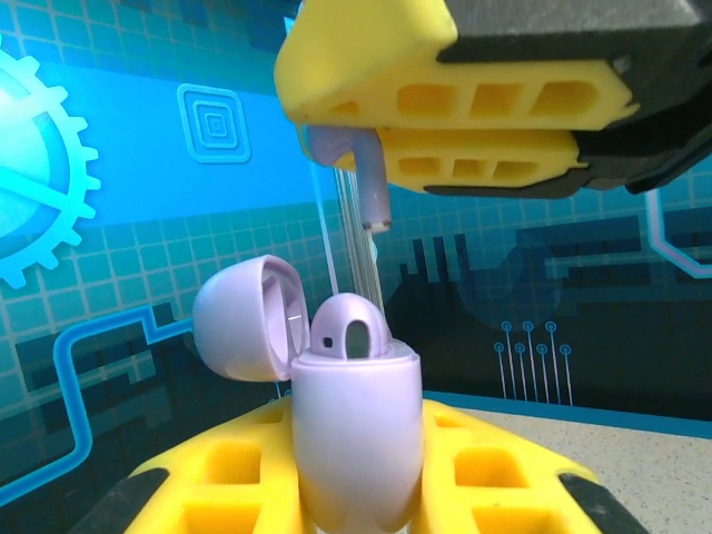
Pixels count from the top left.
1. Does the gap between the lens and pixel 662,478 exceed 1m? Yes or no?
No.
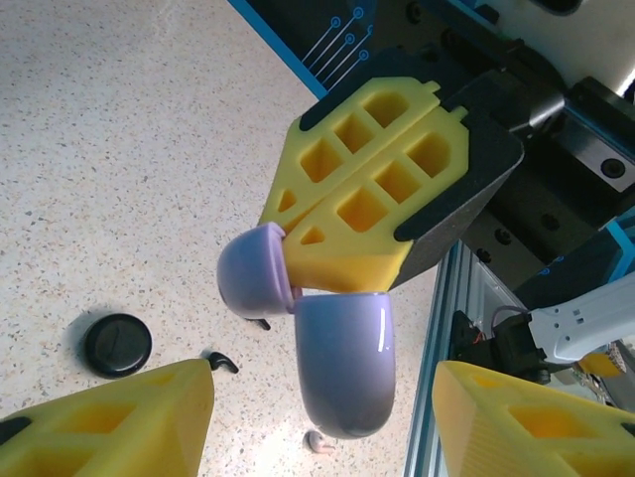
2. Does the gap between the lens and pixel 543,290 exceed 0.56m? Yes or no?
Yes.
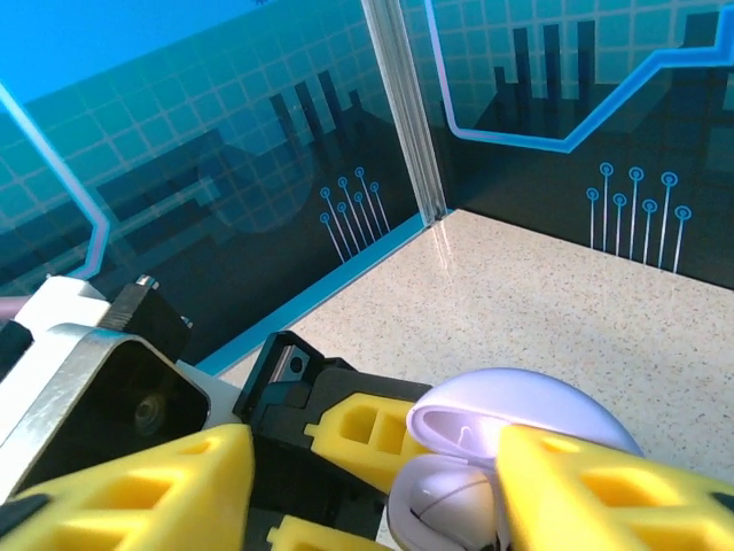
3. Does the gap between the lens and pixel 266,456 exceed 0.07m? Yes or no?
Yes.
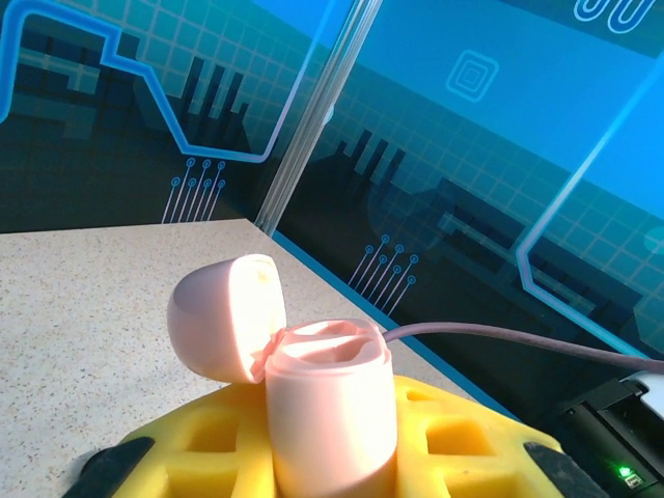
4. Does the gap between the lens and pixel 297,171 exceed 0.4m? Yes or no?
Yes.
